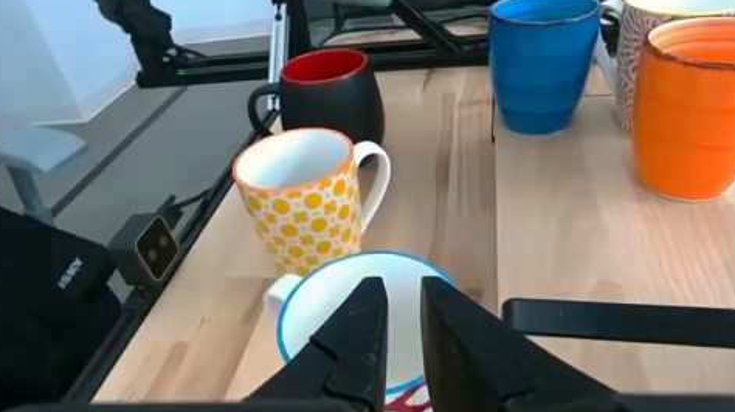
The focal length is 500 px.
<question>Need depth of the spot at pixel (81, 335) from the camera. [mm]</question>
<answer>809 millimeters</answer>
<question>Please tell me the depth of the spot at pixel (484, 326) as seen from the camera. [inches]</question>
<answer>3.1 inches</answer>
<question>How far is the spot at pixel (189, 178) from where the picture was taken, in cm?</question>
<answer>221.0 centimeters</answer>
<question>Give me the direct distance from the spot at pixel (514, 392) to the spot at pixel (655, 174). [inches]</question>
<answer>13.7 inches</answer>
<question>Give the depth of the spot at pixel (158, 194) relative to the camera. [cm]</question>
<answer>215.2 centimeters</answer>
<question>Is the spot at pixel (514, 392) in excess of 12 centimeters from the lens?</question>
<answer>no</answer>
